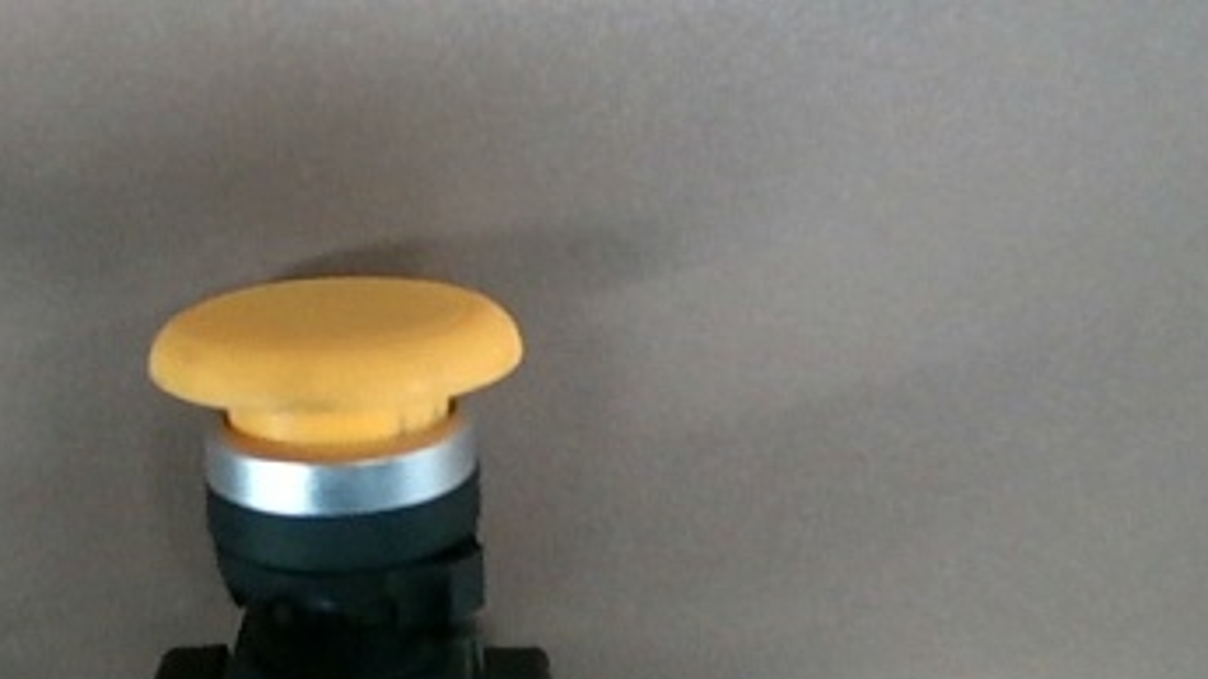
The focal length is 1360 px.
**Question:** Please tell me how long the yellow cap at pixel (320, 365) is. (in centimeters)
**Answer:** 3.8 cm

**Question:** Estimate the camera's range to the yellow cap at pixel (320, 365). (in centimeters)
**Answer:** 13.7 cm

